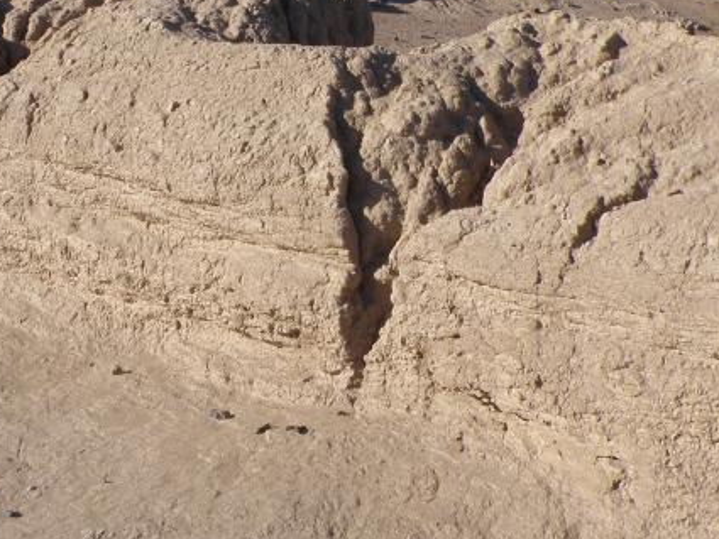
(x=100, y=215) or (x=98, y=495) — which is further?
(x=100, y=215)

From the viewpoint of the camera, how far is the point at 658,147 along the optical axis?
178 inches

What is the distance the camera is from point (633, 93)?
4.78m

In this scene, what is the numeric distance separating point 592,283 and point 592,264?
0.21 feet

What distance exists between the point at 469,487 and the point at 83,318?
208cm

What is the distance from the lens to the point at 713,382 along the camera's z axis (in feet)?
13.4

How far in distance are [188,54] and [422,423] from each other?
1998 mm

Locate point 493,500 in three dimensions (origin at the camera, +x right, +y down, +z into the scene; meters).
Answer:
(0.48, 0.83, 4.53)

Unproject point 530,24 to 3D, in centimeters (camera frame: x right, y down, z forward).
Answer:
(77, -111, 543)

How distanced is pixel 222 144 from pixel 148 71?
0.71 meters

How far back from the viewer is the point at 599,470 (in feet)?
14.5

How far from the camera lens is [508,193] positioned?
15.5 feet

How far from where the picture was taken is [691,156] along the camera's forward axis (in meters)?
4.40

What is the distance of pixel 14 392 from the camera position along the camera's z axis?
5314 mm

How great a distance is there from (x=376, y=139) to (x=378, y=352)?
861 mm

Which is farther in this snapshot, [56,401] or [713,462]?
[56,401]

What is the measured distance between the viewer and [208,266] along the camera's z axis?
17.0ft

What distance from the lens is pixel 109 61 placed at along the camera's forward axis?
5665 millimetres

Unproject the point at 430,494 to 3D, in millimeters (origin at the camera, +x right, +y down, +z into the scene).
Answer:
(254, 816, 4568)

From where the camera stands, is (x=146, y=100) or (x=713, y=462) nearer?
(x=713, y=462)

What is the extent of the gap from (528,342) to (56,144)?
8.07 feet
